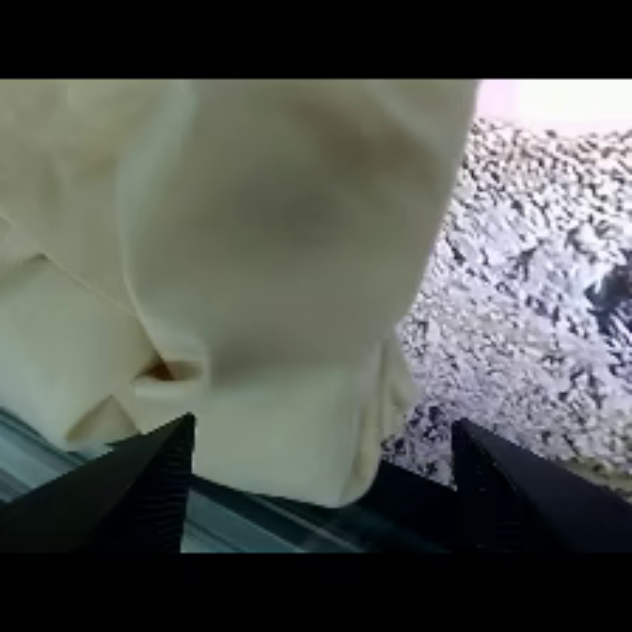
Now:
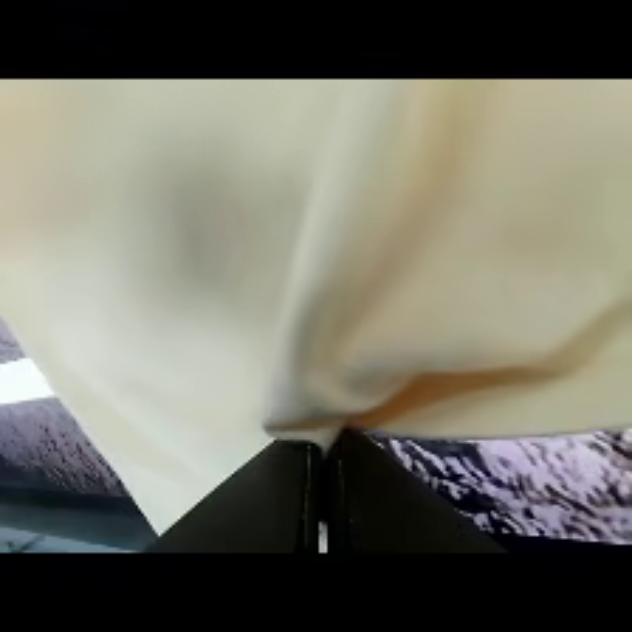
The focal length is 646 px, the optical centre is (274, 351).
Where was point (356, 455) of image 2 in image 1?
on the gripper
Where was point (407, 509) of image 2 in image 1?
on the gripper
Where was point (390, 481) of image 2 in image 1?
on the gripper
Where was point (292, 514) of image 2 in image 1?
on the gripper
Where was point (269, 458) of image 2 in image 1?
on the gripper
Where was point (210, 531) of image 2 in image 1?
on the gripper
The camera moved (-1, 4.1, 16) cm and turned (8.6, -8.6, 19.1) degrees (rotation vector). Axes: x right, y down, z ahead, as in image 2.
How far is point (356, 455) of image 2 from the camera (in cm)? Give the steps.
In image 1: it moves with the camera, so can't triangulate
Depth ~ 13.7 cm
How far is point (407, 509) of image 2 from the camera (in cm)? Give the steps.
In image 1: it moves with the camera, so can't triangulate
Depth ~ 11.1 cm
